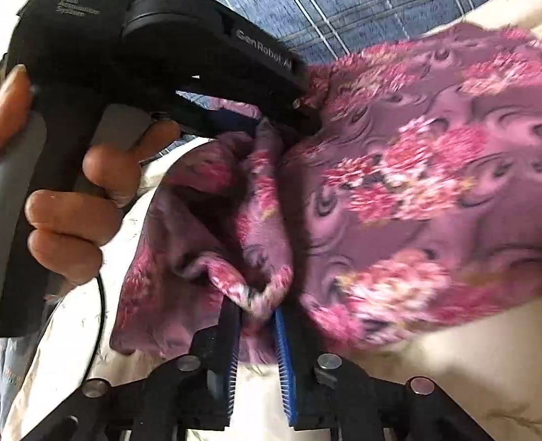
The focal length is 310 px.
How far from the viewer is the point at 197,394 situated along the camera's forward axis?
0.237 ft

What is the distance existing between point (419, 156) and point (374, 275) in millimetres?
52

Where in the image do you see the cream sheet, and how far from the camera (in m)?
(496, 356), 0.075 m

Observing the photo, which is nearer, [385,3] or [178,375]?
[178,375]

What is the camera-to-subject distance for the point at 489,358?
7.7 centimetres

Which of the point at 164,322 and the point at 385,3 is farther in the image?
the point at 385,3

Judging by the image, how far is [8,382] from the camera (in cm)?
20.8

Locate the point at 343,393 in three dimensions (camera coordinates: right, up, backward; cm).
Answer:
(1.9, -4.3, -6.7)

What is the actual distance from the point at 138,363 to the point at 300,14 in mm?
349

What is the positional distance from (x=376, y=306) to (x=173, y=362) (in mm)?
66

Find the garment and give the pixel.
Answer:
(446,180)

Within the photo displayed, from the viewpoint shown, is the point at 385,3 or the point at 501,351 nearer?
the point at 501,351

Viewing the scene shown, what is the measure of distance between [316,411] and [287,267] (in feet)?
0.191

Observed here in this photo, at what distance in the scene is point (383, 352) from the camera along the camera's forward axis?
102 millimetres

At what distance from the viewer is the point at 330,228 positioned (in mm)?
125

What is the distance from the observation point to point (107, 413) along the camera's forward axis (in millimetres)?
58

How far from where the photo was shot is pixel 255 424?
108 mm

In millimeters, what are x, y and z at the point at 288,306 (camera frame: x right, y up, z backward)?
(7, -32, -113)

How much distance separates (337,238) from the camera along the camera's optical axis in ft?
0.394
